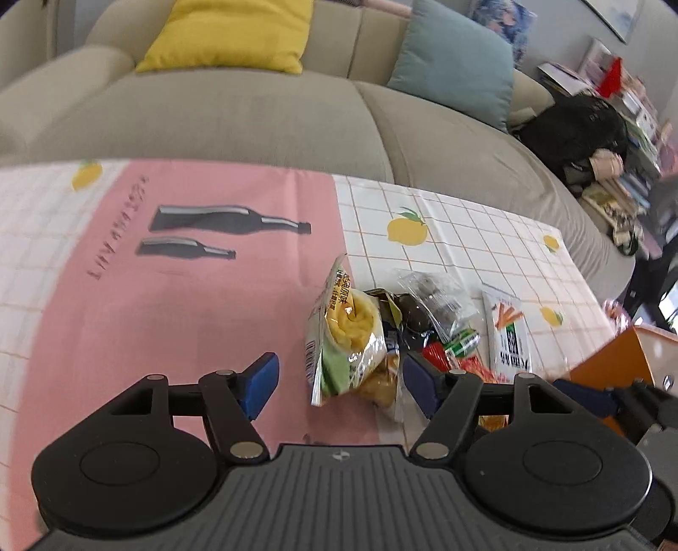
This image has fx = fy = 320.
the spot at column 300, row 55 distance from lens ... 69 centimetres
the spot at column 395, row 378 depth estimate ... 22 centimetres
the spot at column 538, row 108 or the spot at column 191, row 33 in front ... the spot at column 191, row 33
